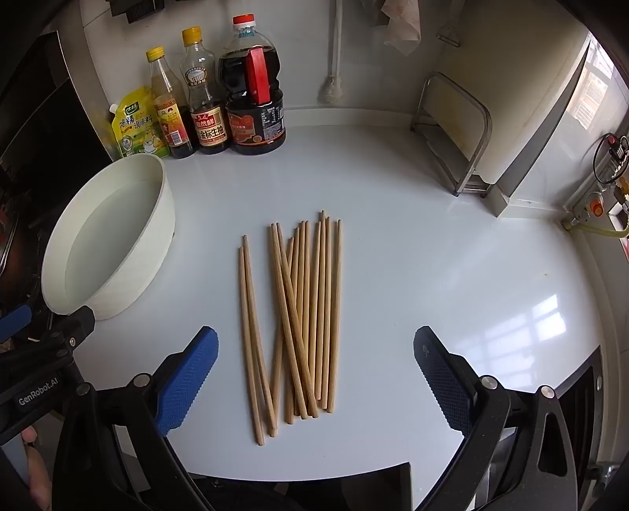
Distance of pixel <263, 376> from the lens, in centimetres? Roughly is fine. ~23cm
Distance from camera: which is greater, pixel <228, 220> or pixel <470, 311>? Pixel <228, 220>
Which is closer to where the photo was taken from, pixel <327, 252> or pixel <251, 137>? Pixel <327, 252>
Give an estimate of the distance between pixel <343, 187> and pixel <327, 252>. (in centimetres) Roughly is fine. ~12cm
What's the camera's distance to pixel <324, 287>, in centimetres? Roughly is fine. ~28cm
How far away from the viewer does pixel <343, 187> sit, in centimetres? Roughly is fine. ~36cm
